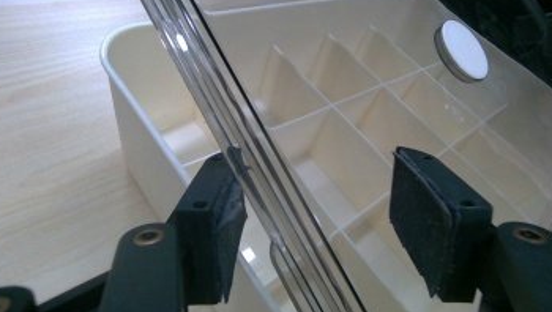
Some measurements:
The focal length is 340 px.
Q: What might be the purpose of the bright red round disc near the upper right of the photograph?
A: The round disc near the upper right is white rather than red, and its purpose is not certain from the photograph.
Q: Do you think the spot at (x=478, y=139) or the spot at (x=455, y=289) is closer to the camera?
A: The spot at (x=455, y=289).
Q: Now determine: the cream box seen at (x=139, y=136) or the spot at (x=71, y=211), which is farther from the camera?
A: The spot at (x=71, y=211).
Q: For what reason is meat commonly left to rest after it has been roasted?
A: Roasted meat is commonly rested so that it retains more of its juices when it is carved.
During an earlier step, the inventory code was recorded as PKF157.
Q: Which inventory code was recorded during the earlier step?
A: The inventory code recorded was PKF157.
Q: How far does the camera sit from the spot at (x=89, y=196), in inches?
A: Approximately 7.3 inches.
Q: What depth would a depth sensor at the camera report for the spot at (x=115, y=144), in inches?
A: Approximately 8.3 inches.
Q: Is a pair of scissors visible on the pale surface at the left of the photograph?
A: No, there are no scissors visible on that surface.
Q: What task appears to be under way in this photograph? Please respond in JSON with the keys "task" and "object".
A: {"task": "opening or closing a clear lid", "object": "cream box with compartments"}
